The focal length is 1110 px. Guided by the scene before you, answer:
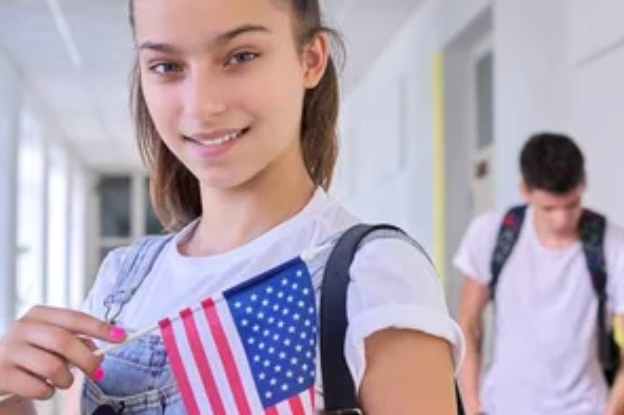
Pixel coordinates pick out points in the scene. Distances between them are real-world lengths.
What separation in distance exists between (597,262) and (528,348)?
0.98 feet

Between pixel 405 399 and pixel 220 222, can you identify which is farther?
pixel 220 222

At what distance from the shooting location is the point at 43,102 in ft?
34.2

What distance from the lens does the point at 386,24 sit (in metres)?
7.36

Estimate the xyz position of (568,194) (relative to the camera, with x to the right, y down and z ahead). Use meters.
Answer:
(0.68, -0.03, 2.94)

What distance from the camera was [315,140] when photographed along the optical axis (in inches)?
42.6

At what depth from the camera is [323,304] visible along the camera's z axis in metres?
0.89

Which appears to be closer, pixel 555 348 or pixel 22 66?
pixel 555 348

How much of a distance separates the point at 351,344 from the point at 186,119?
0.24 m

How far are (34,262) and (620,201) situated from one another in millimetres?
8484

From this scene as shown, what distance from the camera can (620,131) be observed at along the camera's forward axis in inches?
149

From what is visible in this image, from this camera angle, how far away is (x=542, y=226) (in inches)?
121

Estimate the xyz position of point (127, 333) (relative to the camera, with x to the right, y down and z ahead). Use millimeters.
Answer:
(-160, 110, 958)

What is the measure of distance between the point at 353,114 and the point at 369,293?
350 inches

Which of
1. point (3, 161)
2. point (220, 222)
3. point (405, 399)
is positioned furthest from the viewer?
point (3, 161)

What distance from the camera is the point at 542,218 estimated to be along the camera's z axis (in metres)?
3.07

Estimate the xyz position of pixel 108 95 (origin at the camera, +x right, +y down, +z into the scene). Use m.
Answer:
(-1.84, -1.01, 10.08)

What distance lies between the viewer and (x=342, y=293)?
0.88m

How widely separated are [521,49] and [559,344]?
86.6 inches

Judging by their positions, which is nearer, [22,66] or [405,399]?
[405,399]

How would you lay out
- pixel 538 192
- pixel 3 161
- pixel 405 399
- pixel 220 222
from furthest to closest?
pixel 3 161 → pixel 538 192 → pixel 220 222 → pixel 405 399

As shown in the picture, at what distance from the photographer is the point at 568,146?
9.72ft

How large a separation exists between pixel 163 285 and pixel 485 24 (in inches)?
197
